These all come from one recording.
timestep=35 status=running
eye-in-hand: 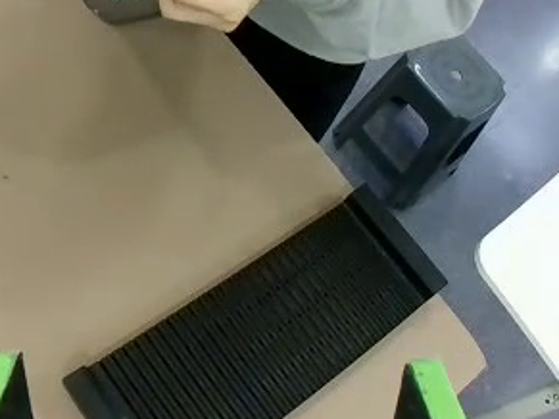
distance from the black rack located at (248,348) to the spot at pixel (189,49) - 46.7 centimetres.
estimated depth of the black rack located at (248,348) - 80.9 centimetres.
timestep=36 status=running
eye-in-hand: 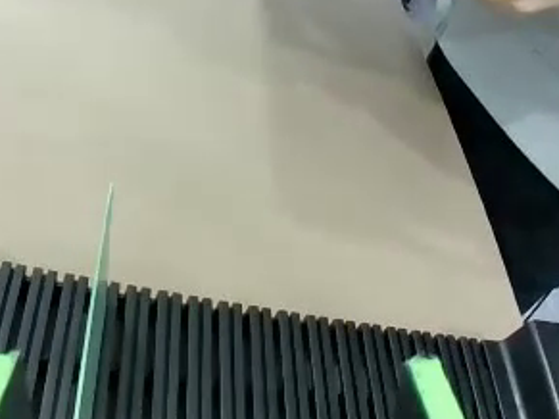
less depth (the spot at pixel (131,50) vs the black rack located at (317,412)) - The black rack located at (317,412).
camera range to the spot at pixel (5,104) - 42.3 centimetres.
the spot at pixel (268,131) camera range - 49.1 centimetres.
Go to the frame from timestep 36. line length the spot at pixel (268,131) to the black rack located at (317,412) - 23.3 centimetres.
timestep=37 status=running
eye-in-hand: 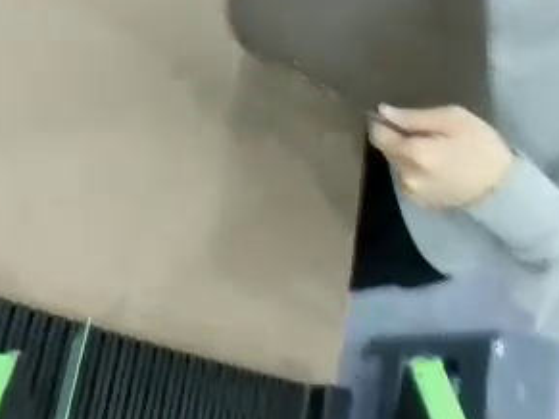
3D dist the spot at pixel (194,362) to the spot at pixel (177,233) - 12.3 centimetres.
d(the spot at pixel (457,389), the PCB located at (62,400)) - 119.7 centimetres.
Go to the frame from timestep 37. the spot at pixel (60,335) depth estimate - 52.9 centimetres.
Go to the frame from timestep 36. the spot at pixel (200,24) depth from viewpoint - 57.2 centimetres.
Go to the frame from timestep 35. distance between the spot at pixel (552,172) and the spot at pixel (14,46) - 194.3 centimetres.
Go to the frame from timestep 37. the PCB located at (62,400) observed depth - 51.0 centimetres.
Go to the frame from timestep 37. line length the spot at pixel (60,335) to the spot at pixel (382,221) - 43.9 centimetres.
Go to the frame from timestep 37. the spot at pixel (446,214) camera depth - 75.3 centimetres.
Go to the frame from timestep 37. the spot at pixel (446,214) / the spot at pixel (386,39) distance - 24.2 centimetres.
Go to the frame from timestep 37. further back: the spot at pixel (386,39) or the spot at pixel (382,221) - The spot at pixel (382,221).
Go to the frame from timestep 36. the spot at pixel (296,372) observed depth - 32.8 centimetres.
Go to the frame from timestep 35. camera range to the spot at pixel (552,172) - 231.3 centimetres.
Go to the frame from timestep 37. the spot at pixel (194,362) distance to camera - 58.3 centimetres.
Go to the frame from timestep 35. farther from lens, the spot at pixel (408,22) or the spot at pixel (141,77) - The spot at pixel (141,77).
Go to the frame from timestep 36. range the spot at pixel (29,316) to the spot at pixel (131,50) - 27.3 centimetres.
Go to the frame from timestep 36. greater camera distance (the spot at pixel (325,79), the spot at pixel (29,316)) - The spot at pixel (325,79).
